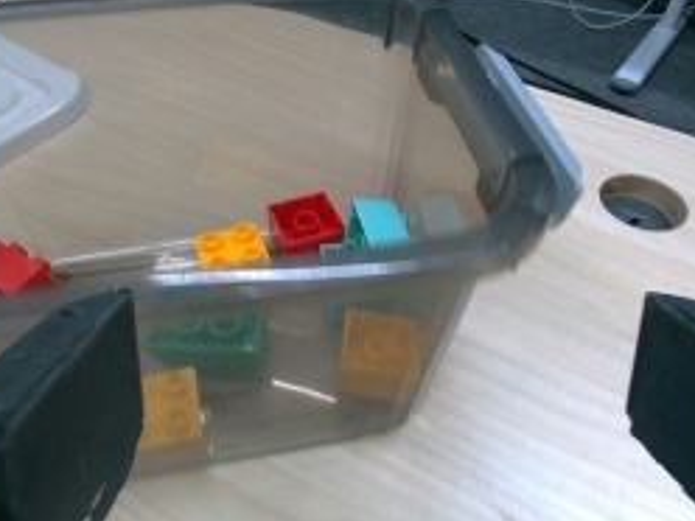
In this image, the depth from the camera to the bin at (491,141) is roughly 7.4 in.
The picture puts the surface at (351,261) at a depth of 5.8 in.
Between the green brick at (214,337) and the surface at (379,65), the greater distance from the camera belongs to the surface at (379,65).
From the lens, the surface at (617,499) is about 9.5 in away.
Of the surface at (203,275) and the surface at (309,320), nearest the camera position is the surface at (203,275).
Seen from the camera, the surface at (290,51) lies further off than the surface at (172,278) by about 4.9 in.
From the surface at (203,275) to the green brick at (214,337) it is 1.4 in.
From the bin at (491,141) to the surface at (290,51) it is 4.7 in.
